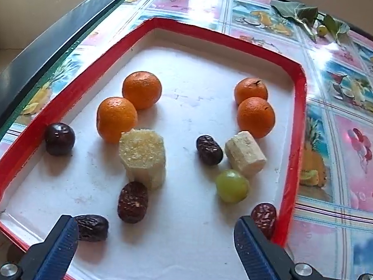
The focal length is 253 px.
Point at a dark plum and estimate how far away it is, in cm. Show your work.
Position in the image: (59, 138)
Opposite edges: (59, 122), (59, 156)
Apparent size = 156 − 122 = 34 px
Actual size ≈ 2.6 cm
Distance from the camera = focal length × actual size ÷ apparent size = 253 × 2.6 ÷ 34 = 19.3 cm
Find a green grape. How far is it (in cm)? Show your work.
Position in the image: (232, 187)
Opposite edges: (229, 168), (236, 203)
Apparent size = √((236 − 229)² + (203 − 168)²) = 36 px
Actual size ≈ 2.4 cm
Distance from the camera = focal length × actual size ÷ apparent size = 253 × 2.4 ÷ 36 = 16.9 cm
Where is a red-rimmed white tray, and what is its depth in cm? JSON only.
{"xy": [296, 136], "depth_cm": 19.2}
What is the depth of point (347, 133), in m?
0.22
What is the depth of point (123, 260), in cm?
15.0
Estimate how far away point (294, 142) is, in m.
0.19
